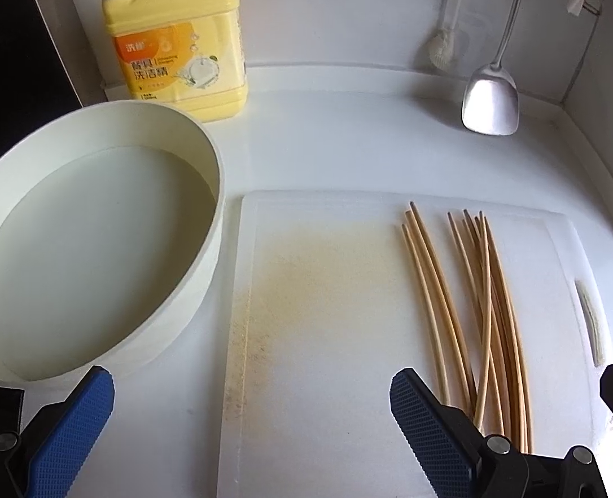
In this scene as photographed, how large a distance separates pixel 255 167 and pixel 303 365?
0.21m

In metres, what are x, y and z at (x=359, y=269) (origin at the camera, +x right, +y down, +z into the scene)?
(0.044, 0.017, 0.281)

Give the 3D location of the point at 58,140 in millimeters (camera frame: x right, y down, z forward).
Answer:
(-265, -127, 296)

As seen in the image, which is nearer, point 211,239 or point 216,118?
point 211,239

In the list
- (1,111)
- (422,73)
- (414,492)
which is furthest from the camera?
(422,73)

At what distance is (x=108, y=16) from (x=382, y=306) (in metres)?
0.37

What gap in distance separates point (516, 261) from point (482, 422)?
16.1 cm

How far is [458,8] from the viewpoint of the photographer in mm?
342

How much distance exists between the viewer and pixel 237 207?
12.61 inches

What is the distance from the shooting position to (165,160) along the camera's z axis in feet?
1.06

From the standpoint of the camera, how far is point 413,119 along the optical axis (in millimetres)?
422

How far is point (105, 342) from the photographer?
0.719 feet

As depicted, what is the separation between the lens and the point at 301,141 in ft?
1.24

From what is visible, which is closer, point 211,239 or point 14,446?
point 14,446

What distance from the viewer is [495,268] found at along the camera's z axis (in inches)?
10.93

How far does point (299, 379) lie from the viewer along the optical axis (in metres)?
0.23

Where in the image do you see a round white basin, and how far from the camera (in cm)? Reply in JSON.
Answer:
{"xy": [71, 256], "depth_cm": 25.8}

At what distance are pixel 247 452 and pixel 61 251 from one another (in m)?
0.24
